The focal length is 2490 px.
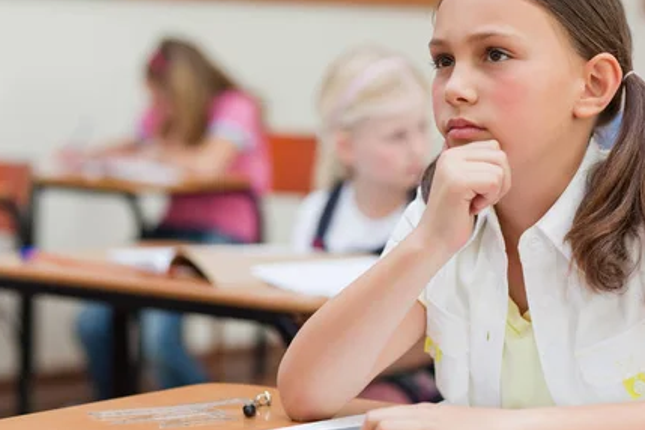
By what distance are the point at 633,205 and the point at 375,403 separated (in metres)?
0.39

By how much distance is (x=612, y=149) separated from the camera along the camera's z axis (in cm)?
262

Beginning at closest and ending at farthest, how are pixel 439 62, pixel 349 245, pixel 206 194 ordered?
1. pixel 439 62
2. pixel 349 245
3. pixel 206 194

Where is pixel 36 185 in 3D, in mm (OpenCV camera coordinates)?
(-906, -93, 7889)

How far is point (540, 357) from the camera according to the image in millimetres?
2649

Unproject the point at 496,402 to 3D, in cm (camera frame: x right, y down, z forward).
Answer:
(19, 20, 272)

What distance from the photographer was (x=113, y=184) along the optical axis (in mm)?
7722

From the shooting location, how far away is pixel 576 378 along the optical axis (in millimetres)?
2625

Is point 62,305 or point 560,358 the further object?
point 62,305

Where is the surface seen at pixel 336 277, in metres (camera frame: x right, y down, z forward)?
(0.02, 0.11, 4.40)

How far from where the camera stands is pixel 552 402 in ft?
8.75

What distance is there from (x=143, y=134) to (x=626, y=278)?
244 inches

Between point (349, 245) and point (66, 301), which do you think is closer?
point (349, 245)

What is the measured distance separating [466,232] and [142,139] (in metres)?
6.17

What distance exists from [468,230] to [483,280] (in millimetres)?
209

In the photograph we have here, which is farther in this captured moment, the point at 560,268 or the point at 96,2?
the point at 96,2

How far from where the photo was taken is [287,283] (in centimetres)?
435

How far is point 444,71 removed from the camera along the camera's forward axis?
8.22ft

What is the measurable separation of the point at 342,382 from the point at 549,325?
0.75ft

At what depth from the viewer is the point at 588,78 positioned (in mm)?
2607

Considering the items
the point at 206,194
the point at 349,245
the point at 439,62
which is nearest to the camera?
the point at 439,62

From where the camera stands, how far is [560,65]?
2536mm

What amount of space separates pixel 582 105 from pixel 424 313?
33 cm
